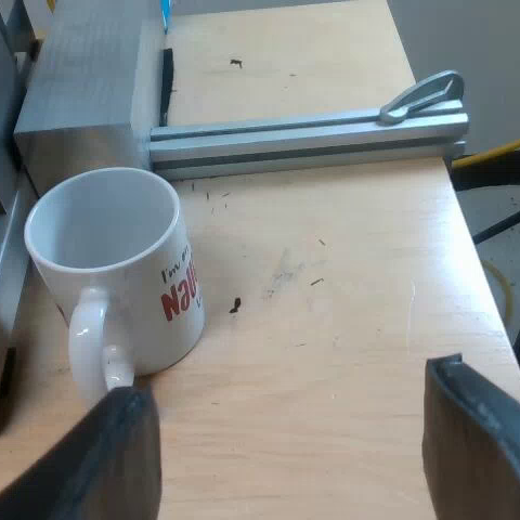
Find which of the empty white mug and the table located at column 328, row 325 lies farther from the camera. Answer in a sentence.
Ranking the empty white mug and the table by depth, the farther comes out as the table.
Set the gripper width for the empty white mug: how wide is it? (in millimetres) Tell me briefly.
Width-wise, the empty white mug comes in at 76 millimetres.
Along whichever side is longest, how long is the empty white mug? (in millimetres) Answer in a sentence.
End to end, the empty white mug spans about 121 millimetres.
